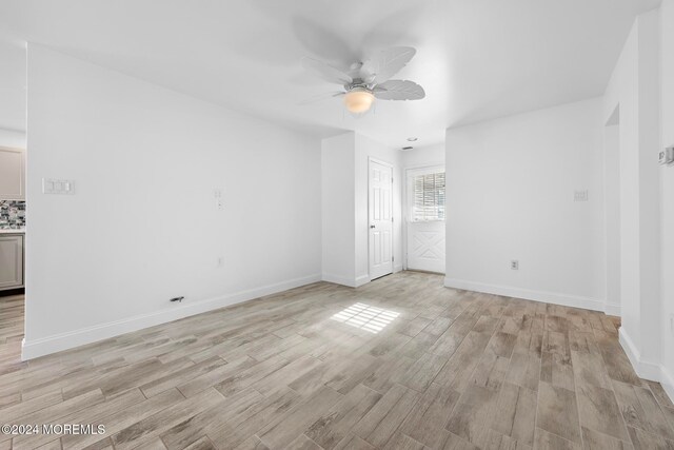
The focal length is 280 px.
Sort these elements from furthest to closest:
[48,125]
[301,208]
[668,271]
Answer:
1. [301,208]
2. [48,125]
3. [668,271]

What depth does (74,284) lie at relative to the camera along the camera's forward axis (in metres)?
2.47

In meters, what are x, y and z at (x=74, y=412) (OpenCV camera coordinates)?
(-1.56, 1.11, 1.64)

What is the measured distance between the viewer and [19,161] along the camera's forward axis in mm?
4414

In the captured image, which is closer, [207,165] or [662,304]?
[662,304]

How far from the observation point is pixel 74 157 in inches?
97.7

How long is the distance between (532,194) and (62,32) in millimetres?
5150

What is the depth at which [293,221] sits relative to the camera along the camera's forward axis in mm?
4527

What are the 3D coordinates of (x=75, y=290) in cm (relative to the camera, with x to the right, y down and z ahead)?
(-234, 58, 248)

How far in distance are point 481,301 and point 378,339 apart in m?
1.89

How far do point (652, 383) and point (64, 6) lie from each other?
474 centimetres

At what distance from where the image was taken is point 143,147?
2.89 metres

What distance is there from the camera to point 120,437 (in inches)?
56.9

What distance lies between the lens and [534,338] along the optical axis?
8.43ft

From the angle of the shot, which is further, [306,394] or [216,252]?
[216,252]

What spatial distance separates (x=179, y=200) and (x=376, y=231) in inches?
127

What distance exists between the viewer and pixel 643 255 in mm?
1952

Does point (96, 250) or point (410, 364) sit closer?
point (410, 364)

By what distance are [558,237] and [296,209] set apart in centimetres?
370

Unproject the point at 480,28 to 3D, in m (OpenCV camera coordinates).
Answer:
(1.10, -1.49, 2.11)

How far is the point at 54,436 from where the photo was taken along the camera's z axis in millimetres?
1464

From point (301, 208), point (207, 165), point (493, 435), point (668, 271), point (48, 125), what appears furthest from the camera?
point (301, 208)

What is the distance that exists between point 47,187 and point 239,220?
6.00 feet
